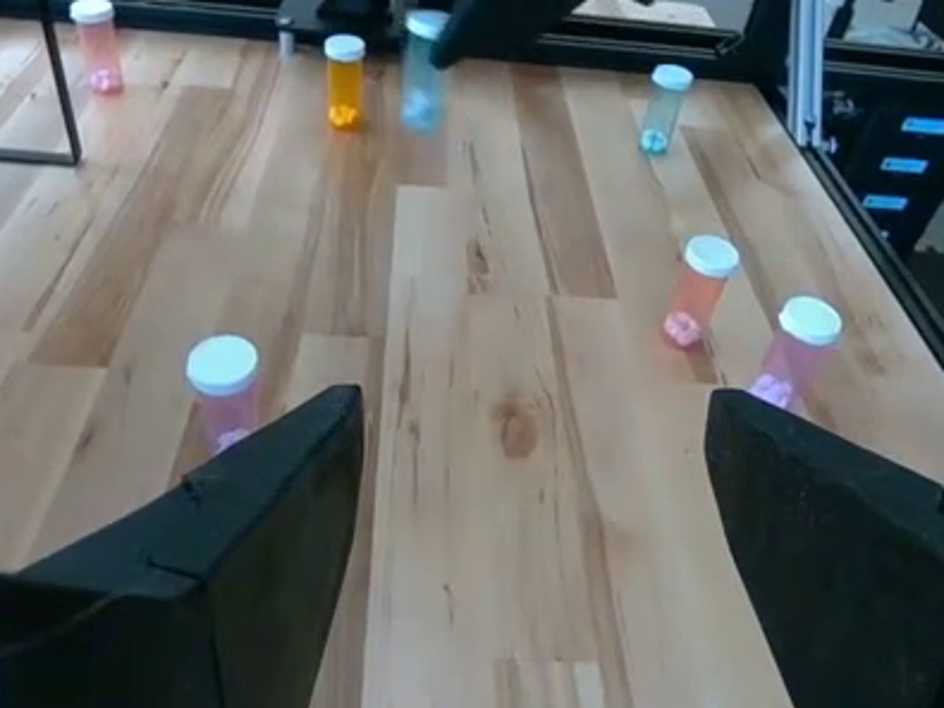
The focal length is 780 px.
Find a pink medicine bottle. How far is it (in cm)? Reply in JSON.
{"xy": [223, 357], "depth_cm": 30.8}
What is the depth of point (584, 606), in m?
0.32
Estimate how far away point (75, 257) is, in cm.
43.5
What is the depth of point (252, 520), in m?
0.07
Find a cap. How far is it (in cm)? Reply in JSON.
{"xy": [710, 257], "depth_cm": 39.6}
